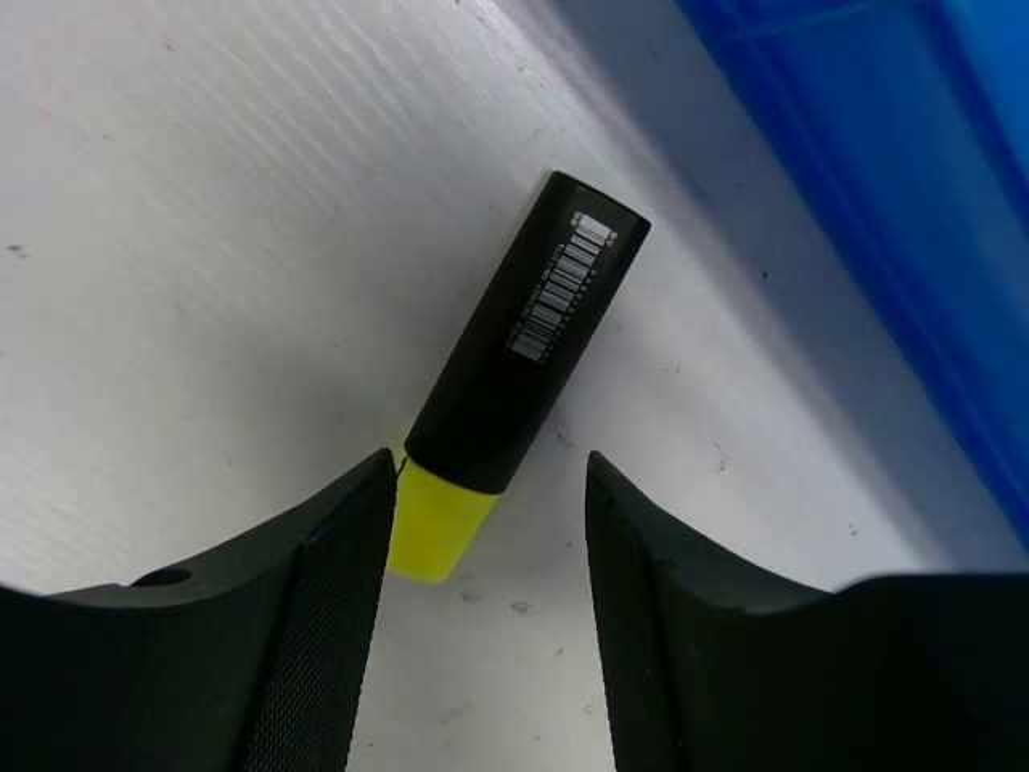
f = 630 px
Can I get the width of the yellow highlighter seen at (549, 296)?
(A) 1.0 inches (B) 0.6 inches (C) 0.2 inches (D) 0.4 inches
A
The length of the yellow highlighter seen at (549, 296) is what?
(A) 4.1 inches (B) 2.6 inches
A
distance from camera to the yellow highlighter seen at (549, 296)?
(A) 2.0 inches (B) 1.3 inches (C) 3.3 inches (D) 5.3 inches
D
